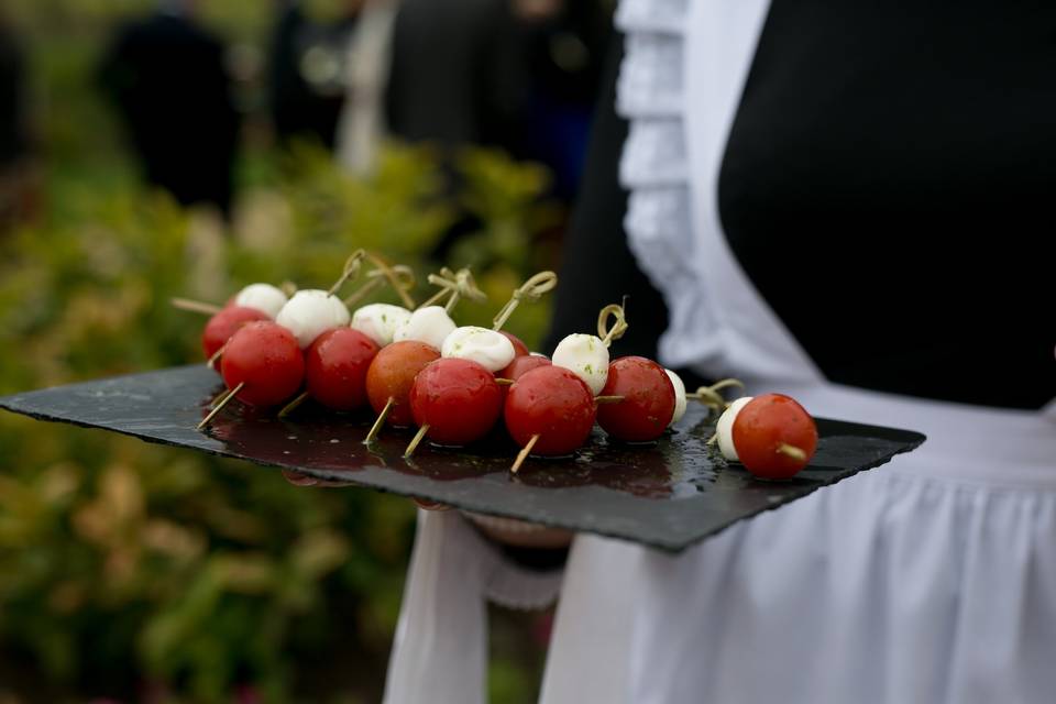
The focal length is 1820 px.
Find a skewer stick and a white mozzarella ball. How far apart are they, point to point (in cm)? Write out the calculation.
Skewer stick: pixel (382, 281), depth ≈ 65.5 cm
White mozzarella ball: pixel (311, 315), depth ≈ 61.5 cm
Difference in the image plane ≈ 2.4 cm
Depth difference = 65.5 - 61.5 = 4.0 cm
Total distance = √(difference in the image plane² + depth difference²) = √(2.4² + 4.0²) = 4.7 cm
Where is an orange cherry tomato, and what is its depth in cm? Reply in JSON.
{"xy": [397, 377], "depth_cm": 57.9}
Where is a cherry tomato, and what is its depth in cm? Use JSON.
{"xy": [455, 400], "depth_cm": 55.9}
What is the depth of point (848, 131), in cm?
67.1
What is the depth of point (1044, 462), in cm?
66.3
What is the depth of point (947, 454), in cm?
67.0
